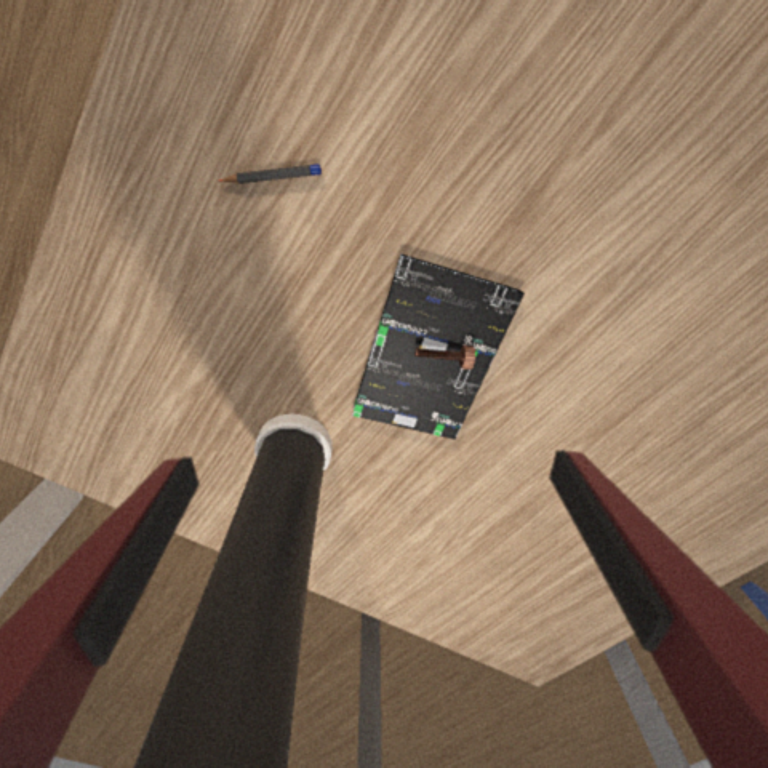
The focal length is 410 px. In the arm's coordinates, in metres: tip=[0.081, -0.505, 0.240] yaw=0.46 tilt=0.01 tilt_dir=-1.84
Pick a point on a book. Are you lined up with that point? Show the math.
Book: pixel (437, 324)
Where the gripper would land: (374, 224)
Offset right in the image ≈ 0.062 m
Offset up in the image ≈ -0.092 m
Image right, in the arm's axes = (cos(yaw), sin(yaw)) = (cos(0.46), sin(0.46)) = (0.896, 0.444)
Image up, in the arm's axes = (-sin(yaw), cos(yaw)) = (-0.444, 0.896)
Move = offset right × image right + offset up × image up = 0.062 × (0.896, 0.444) + (-0.092) × (-0.444, 0.896) = (0.096, -0.055) m
Target = tip + move = (0.081, -0.505) + (0.096, -0.055) = (0.177, -0.560) m
Distance to move = √(0.096² + (-0.055)²) = 0.111 m
Lined up (within 0.02 m)? 0.111 ≥ 0.02, so no
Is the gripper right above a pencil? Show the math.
Pencil: pixel (274, 175)
Where the gripper would land: (374, 224)
Offset right in the image ≈ -0.085 m
Offset up in the image ≈ 0.041 m
Image right, in the arm's axes = (cos(yaw), sin(yaw)) = (cos(0.46), sin(0.46)) = (0.896, 0.444)
Image up, in the arm's axes = (-sin(yaw), cos(yaw)) = (-0.444, 0.896)
Move = offset right × image right + offset up × image up = -0.085 × (0.896, 0.444) + 0.041 × (-0.444, 0.896) = (-0.094, -0.001) m
Target = tip + move = (0.081, -0.505) + (-0.094, -0.001) = (-0.013, -0.506) m
Distance to move = √((-0.094)² + (-0.001)²) = 0.094 m
Lined up (within 0.02 m)? 0.094 ≥ 0.02, so no
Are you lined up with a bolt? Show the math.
Bolt: pixel (460, 357)
Where the gripper would land: (374, 224)
Offset right in the image ≈ 0.085 m
Offset up in the image ≈ -0.123 m
Image right, in the arm's axes = (cos(yaw), sin(yaw)) = (cos(0.46), sin(0.46)) = (0.896, 0.444)
Image up, in the arm's axes = (-sin(yaw), cos(yaw)) = (-0.444, 0.896)
Move = offset right × image right + offset up × image up = 0.085 × (0.896, 0.444) + (-0.123) × (-0.444, 0.896) = (0.131, -0.072) m
Target = tip + move = (0.081, -0.505) + (0.131, -0.072) = (0.212, -0.577) m
Distance to move = √(0.131² + (-0.072)²) = 0.149 m
Lined up (within 0.02 m)? 0.149 ≥ 0.02, so no
